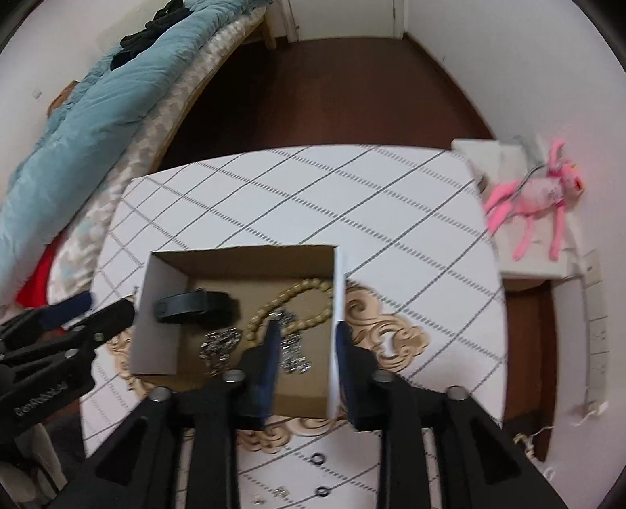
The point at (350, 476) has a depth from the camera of 16.0 centimeters.
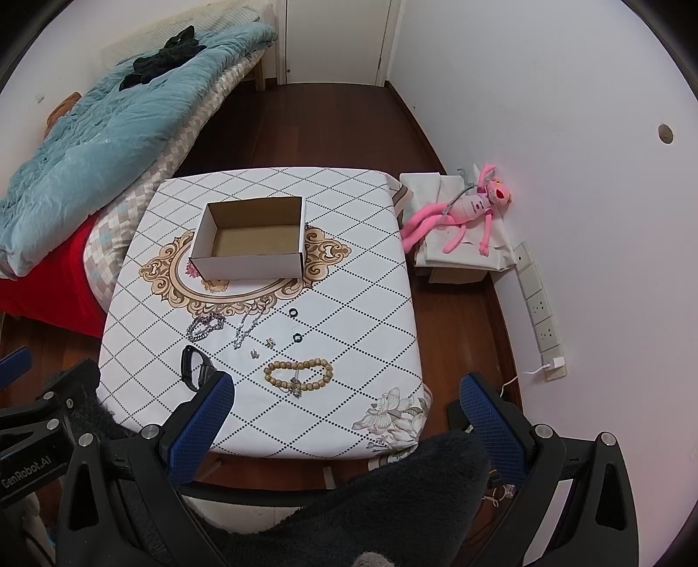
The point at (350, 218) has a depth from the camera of 50.3 centimeters.
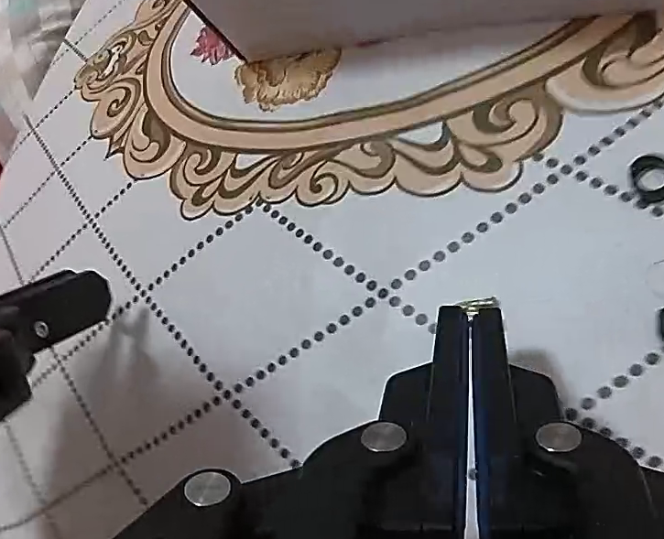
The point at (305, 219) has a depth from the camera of 18.6 centimeters.
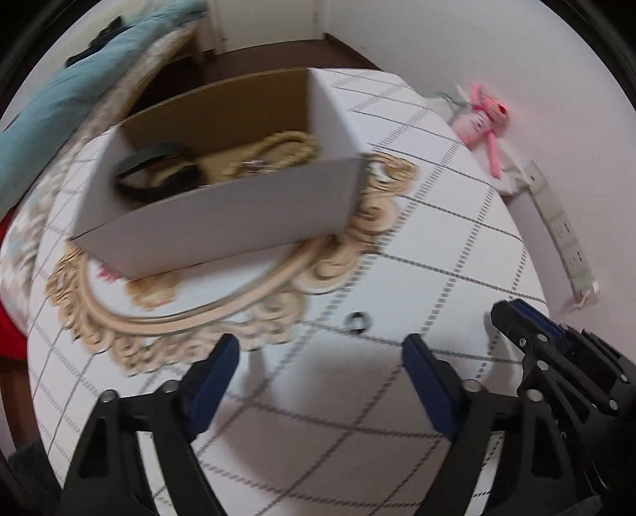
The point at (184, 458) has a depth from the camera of 4.0 centimeters.
